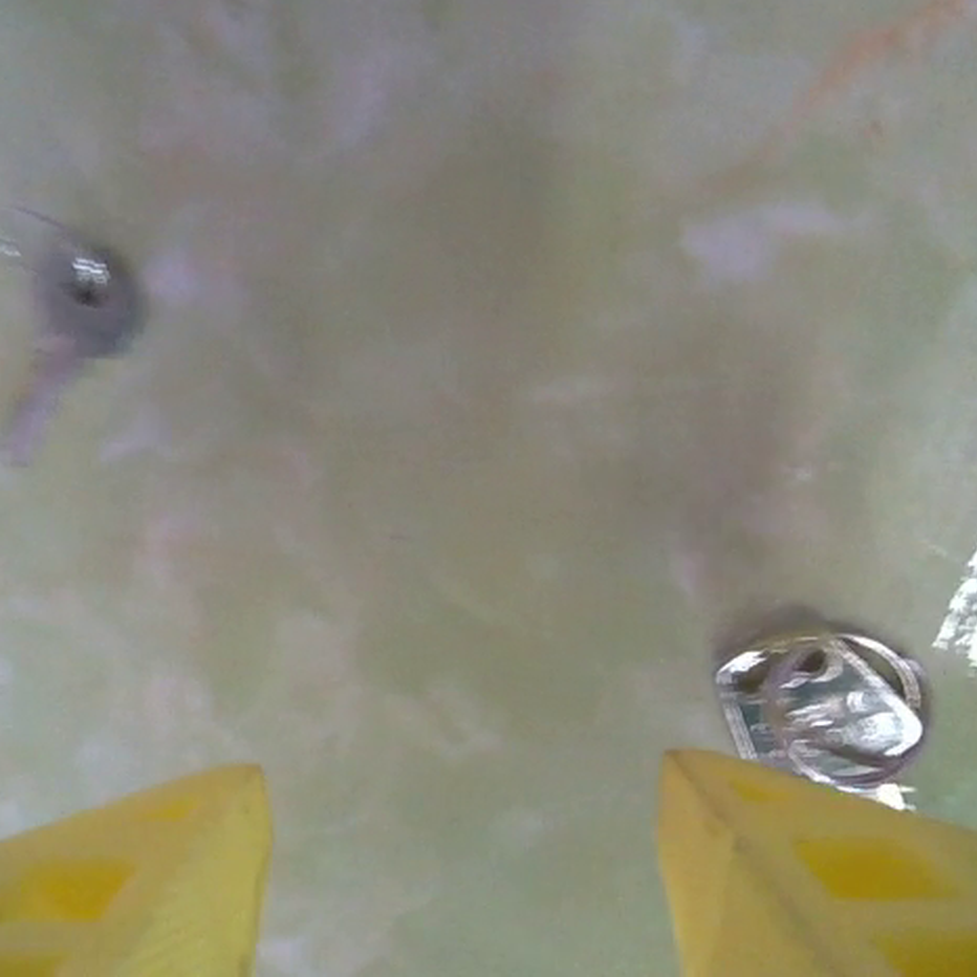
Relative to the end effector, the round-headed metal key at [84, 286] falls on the left.
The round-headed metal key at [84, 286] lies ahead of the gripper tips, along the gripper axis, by 0.068 meters.
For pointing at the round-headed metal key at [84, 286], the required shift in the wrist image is up.
